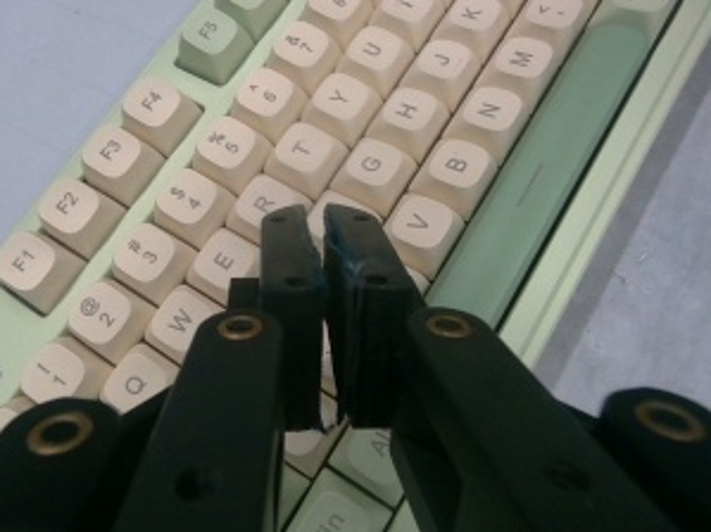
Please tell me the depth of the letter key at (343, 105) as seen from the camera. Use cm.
Approx. 14.3 cm.
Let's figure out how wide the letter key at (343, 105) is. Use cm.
Approx. 1.6 cm.
